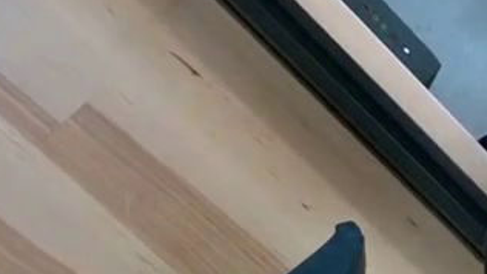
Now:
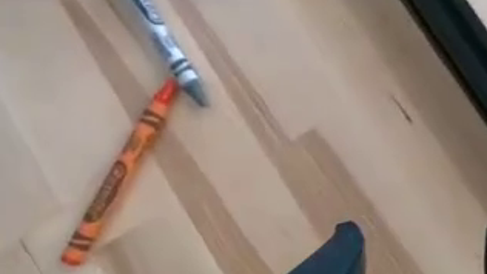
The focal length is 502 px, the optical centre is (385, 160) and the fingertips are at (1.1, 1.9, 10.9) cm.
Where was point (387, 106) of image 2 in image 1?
[167, 63]
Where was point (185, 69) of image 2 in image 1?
out of view
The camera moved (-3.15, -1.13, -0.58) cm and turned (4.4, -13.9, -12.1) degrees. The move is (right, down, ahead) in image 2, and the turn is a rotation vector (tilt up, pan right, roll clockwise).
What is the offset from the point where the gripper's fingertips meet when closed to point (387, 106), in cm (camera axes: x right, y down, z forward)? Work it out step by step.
Match in image 1: (167, 63)
Lens distortion: small
Corrected for the turn = (167, 63) rotated by (-4.4, 13.9, 12.1) degrees = (320, 80)
Disparity in x = 320 - 387 = -67 px
Pixels from centre = 320 - 385 = -65 px
Depth = (focal length * move right - pixels from centre * move ahead) / disparity = (502 * (-3.15) - (-65) * (-0.58)) / (-67) = (-1581.3 - 37.7) / (-67) = -1619 / (-67) = 24.2 cm
Right of the camera = (x - centre x) * depth / focal length = (387 - 385) * 24.2 / 502 = 0.1 cm
Down from the camera = (y - centre y) * depth / focal length = (106 - 160) * 24.2 / 502 = -2.6 cm
Offset = (right, down, depth) - fingertips = (0.1, -2.6, 24.2) - (1.1, 1.9, 10.9) = (-1.0, -4.5, 13.3) cm
Between the fingers? no
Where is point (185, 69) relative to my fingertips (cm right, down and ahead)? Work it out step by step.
Match in image 1: out of view, so can't triangulate
Depth ~ 23.0 cm
Right of the camera = (x - centre x) * depth / focal length = (185 - 385) * 23.0 / 502 = -9.2 cm
Down from the camera = (y - centre y) * depth / focal length = (69 - 160) * 23.0 / 502 = -4.2 cm
Offset = (right, down, depth) - fingertips = (-9.2, -4.2, 23.0) - (1.1, 1.9, 10.9) = (-10.3, -6.1, 12.1) cm
Between the fingers? no
